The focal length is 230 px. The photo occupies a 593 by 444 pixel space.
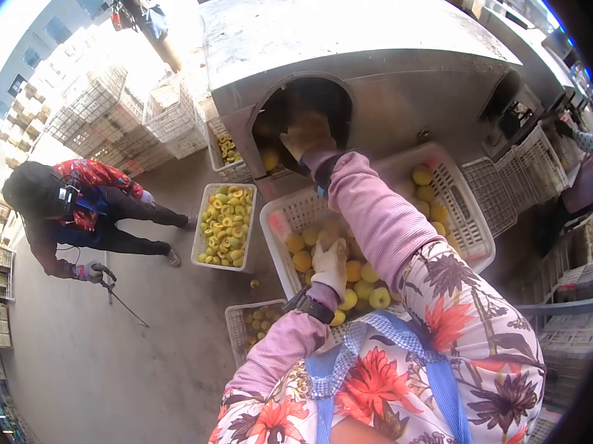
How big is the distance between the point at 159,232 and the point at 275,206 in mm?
1553

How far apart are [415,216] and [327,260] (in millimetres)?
175

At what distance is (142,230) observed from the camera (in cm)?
163.7

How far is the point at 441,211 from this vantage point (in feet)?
1.834

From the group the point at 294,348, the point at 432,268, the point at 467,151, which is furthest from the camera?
the point at 467,151

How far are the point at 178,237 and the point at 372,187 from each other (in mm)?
1625

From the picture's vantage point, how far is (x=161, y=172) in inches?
73.16

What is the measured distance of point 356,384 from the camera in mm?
197

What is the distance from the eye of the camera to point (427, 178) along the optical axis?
0.606 m

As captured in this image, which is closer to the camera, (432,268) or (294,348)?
(432,268)

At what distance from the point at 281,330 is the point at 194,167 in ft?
6.056

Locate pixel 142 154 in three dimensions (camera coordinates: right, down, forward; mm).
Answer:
(-1355, -619, 1627)

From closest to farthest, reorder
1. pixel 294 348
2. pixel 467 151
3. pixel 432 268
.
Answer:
pixel 432 268 < pixel 294 348 < pixel 467 151

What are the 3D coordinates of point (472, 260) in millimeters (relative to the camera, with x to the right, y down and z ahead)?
(500, 105, 491)

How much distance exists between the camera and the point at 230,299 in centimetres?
139.1

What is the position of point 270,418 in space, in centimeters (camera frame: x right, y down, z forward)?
(-2.2, 22.0, 18.4)

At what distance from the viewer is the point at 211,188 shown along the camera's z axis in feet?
4.572

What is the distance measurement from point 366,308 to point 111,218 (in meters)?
1.247

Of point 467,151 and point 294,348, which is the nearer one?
point 294,348

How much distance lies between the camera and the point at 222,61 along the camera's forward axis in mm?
273

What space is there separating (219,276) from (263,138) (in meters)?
1.222

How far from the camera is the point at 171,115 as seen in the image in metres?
1.369
